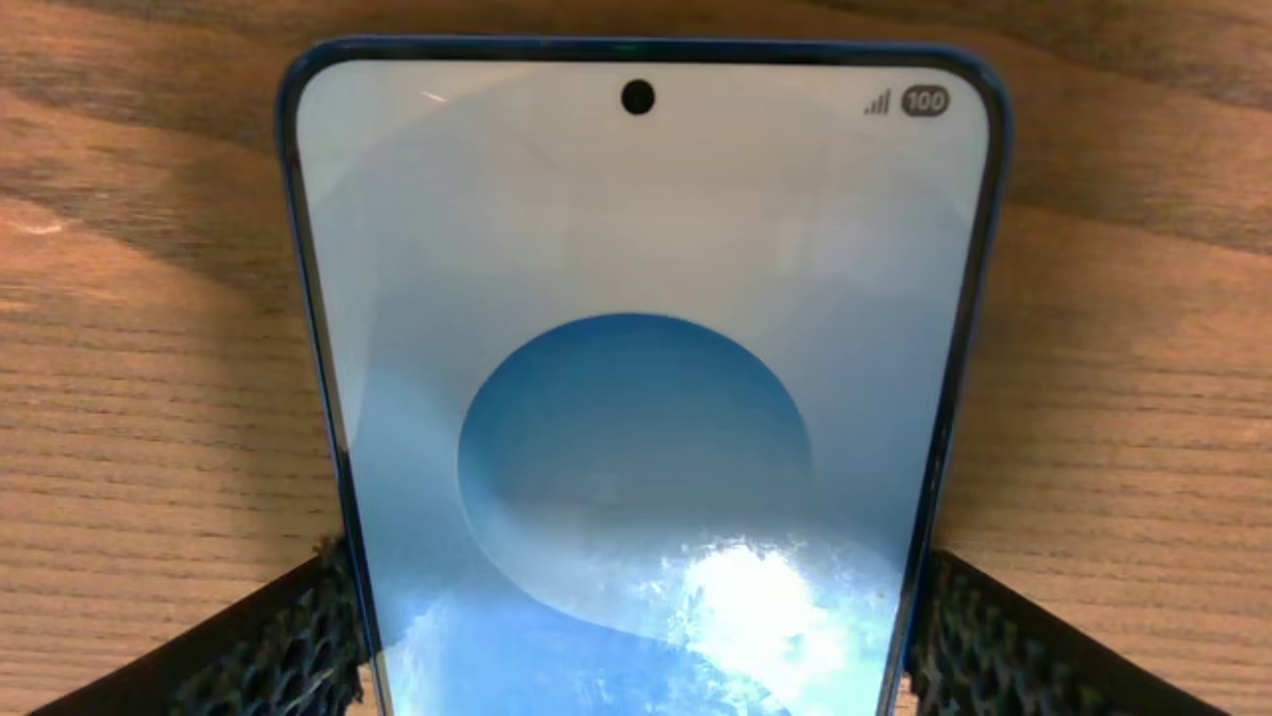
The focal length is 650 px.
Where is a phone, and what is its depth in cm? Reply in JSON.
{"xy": [642, 235], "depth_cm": 6.9}
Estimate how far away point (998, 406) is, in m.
0.085
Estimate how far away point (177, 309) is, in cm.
8.1
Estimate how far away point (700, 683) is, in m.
0.092
